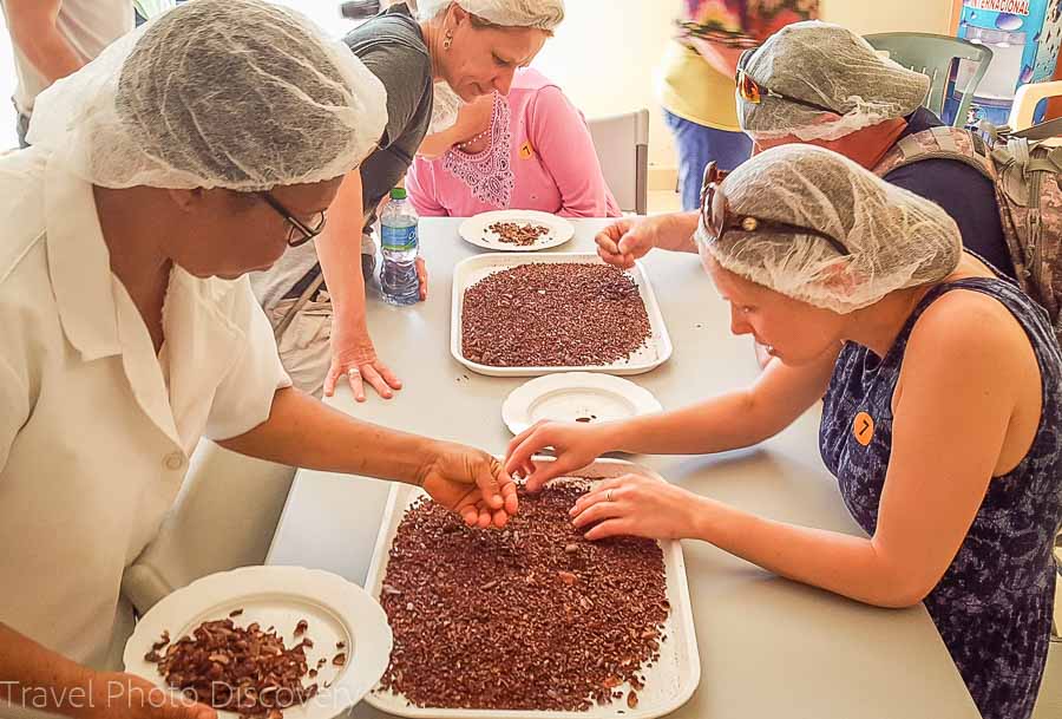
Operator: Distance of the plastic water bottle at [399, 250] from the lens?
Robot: 2.25 m
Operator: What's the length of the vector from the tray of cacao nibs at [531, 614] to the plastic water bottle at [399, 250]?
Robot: 0.84 m
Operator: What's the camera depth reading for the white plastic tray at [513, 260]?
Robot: 2.39 m
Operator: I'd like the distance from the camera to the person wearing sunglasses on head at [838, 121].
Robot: 2.04 m
